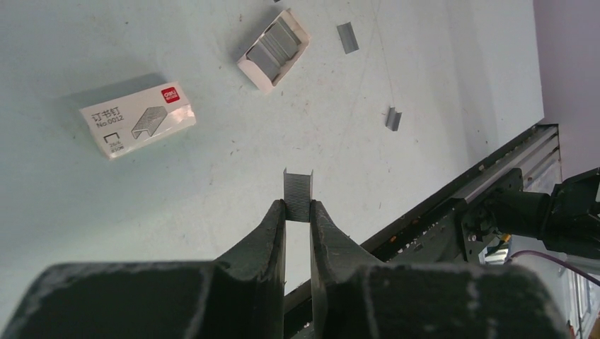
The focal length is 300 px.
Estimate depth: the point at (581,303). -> Roughly 0.728 m from the viewpoint.
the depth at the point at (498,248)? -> Maybe 0.466 m.
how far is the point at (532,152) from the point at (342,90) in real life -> About 0.465 m.
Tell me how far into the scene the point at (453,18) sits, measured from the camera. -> Close to 0.391 m.
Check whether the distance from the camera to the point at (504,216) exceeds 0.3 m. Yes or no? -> Yes
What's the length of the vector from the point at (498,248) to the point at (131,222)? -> Estimated: 0.503 m.
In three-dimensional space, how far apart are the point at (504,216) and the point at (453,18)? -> It's about 0.275 m.
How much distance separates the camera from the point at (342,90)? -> Close to 0.284 m.
